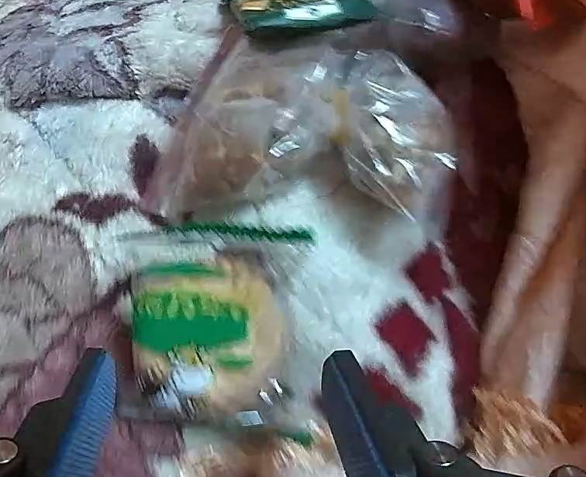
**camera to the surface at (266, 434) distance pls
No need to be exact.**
Estimated at 151mm.

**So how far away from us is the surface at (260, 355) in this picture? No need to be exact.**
Maybe 138mm.

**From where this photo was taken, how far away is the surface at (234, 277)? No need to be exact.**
Its depth is about 143mm.

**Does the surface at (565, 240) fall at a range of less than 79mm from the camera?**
no

